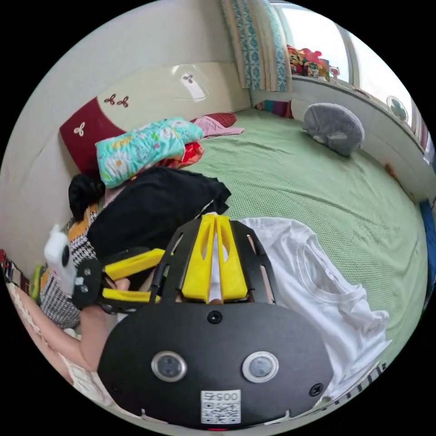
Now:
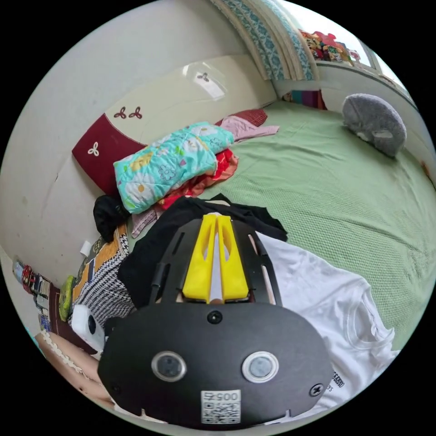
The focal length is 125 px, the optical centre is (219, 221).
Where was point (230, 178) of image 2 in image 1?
[194, 163]
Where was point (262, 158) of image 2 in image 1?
[224, 150]
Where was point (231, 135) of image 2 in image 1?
[201, 131]
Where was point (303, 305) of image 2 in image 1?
hidden
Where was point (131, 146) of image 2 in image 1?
[113, 131]
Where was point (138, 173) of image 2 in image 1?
[118, 150]
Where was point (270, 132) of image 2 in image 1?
[235, 132]
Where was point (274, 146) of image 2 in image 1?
[235, 142]
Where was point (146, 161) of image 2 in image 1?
[126, 142]
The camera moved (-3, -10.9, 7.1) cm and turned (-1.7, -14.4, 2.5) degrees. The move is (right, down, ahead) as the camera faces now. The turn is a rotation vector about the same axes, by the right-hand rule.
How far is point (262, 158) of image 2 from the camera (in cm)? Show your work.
Same point in image 1: (224, 150)
Lens distortion: too large to triangulate
Estimated depth ≈ 44.9 cm
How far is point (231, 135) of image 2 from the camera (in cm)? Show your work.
Same point in image 1: (201, 131)
Lens distortion: too large to triangulate
Estimated depth ≈ 49.7 cm
